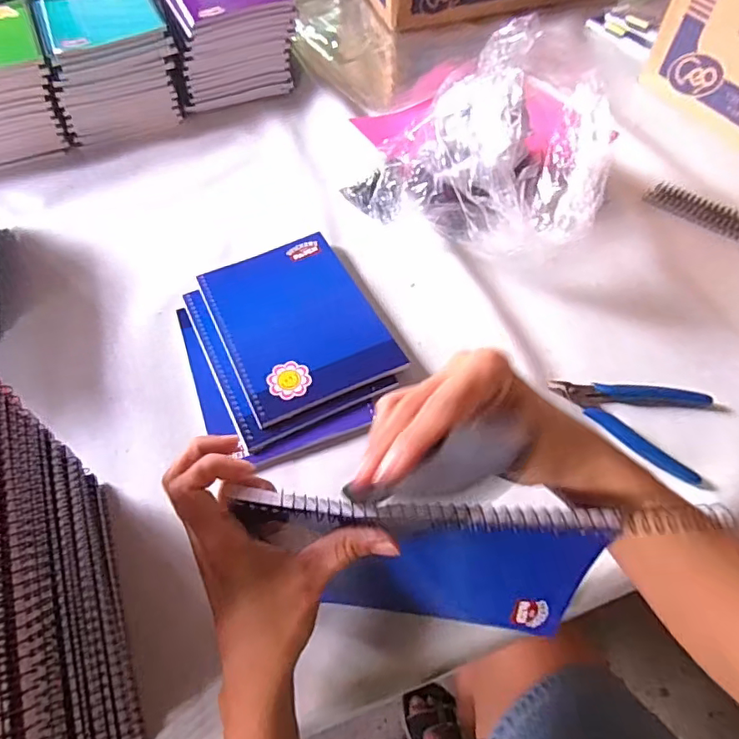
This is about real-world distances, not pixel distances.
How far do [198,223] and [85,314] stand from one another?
174 mm

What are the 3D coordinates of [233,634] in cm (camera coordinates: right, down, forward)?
(-7.1, 13.6, 27.8)

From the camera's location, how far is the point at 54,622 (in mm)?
265

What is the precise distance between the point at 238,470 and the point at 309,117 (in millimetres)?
591

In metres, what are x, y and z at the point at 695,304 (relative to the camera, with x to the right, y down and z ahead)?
(0.305, -0.064, 0.538)

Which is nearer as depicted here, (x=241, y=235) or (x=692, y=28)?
(x=241, y=235)

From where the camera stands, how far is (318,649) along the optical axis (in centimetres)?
37.3

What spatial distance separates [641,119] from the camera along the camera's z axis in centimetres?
72.7

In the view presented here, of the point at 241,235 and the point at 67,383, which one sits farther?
the point at 241,235

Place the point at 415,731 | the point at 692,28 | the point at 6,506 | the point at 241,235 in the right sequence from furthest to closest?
1. the point at 415,731
2. the point at 692,28
3. the point at 241,235
4. the point at 6,506

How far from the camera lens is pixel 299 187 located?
2.146ft

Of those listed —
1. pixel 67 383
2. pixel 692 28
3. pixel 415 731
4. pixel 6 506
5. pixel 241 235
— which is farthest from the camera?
pixel 415 731

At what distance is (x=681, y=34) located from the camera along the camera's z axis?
26.77 inches

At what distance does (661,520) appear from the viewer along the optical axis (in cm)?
29.9

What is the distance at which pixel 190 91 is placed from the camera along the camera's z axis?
0.697m

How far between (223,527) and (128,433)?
0.774ft

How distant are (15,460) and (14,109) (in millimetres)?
594

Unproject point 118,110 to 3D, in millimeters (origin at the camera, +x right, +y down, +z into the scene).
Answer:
(-342, -353, 673)

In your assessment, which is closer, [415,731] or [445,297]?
[445,297]

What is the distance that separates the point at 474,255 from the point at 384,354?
0.159 meters

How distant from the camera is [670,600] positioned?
0.311m

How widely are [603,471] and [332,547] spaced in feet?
0.477

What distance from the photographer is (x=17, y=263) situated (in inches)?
22.30
